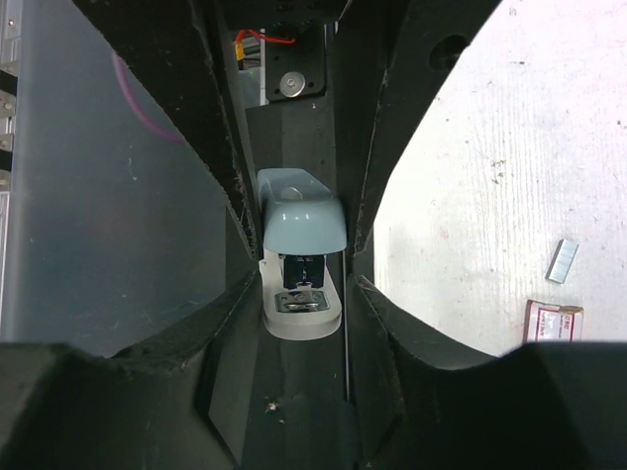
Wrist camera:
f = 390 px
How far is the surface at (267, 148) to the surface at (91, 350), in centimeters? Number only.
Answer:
34.1
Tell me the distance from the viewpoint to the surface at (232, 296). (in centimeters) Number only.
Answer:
11.5
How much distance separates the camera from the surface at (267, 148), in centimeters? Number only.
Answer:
43.4
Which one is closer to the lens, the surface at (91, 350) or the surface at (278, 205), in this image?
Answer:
surface at (278, 205)
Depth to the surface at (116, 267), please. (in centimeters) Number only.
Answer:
49.2
